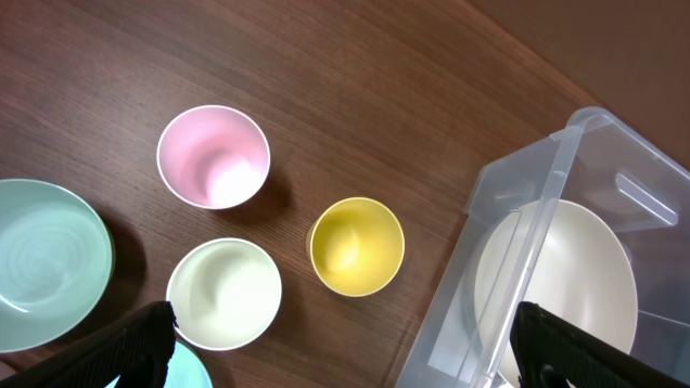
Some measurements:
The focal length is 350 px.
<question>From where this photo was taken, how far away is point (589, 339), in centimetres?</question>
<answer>7.0 centimetres or so.</answer>
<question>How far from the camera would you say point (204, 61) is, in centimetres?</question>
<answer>About 34.2 centimetres from the camera.</answer>
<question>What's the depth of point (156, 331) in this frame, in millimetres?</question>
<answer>87 millimetres from the camera.</answer>
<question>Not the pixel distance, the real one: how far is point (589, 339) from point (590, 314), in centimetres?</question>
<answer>My estimate is 39.8 centimetres.</answer>
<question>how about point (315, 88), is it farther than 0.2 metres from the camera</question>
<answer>yes</answer>
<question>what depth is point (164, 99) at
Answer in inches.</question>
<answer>I'd estimate 12.9 inches.</answer>
